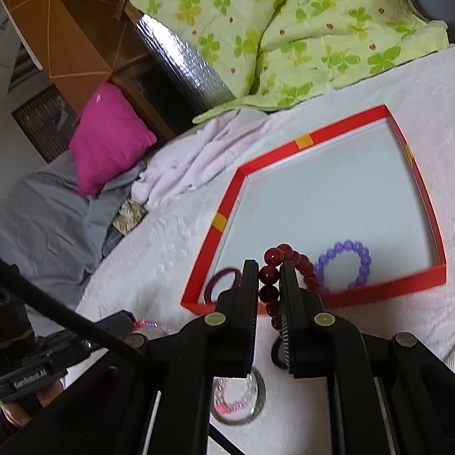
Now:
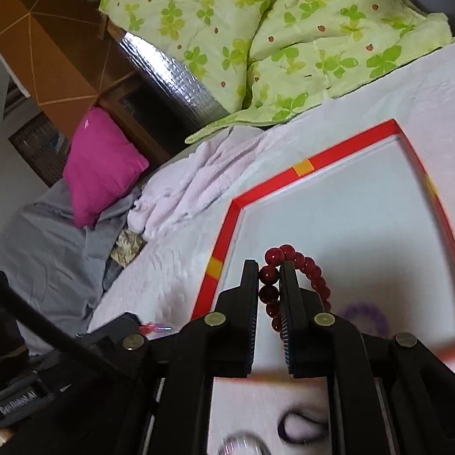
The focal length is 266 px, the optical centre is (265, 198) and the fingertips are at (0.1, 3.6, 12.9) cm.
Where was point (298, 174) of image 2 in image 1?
[299, 147]
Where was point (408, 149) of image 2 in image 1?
[395, 130]
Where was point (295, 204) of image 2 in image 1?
[295, 172]
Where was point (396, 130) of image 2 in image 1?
[387, 114]
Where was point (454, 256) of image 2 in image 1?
[428, 209]
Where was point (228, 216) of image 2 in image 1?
[233, 182]
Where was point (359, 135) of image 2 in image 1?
[354, 116]
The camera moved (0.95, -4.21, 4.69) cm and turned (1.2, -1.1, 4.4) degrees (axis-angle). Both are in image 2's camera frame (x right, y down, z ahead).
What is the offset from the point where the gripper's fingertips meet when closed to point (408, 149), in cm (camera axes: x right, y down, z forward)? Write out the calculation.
Same point in image 1: (395, 130)
Lens distortion: too large to triangulate
Depth by eye: about 26.1 cm
Right of the camera: about 15.9 cm
Down from the camera: about -5.4 cm
Offset = (right, down, depth) - fingertips = (15.9, -5.4, 26.1) - (0.1, 3.6, 12.9) = (15.8, -9.0, 13.2) cm
Would the fingertips close on that exact spot? no
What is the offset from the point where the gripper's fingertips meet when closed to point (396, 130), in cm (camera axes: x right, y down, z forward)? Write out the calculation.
Same point in image 1: (387, 114)
Lens distortion: too large to triangulate
Depth by eye: about 28.5 cm
Right of the camera: about 15.8 cm
Down from the camera: about -8.1 cm
Offset = (right, down, depth) - fingertips = (15.8, -8.1, 28.5) - (0.1, 3.6, 12.9) = (15.7, -11.7, 15.6) cm
Would the fingertips close on that exact spot? no
